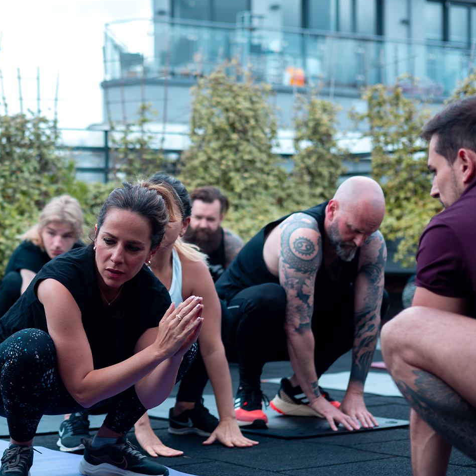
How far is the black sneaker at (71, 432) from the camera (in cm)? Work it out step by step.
Edges: (73, 413), (73, 452)
Physical size parallel to the image plane ≈ 15.9 cm
Size in pixels = 452 - 413 = 39 px
Focal length ≈ 770 px
Depth = focal length * physical size / size in pixels = 770 * 15.9 / 39 = 313.9 cm
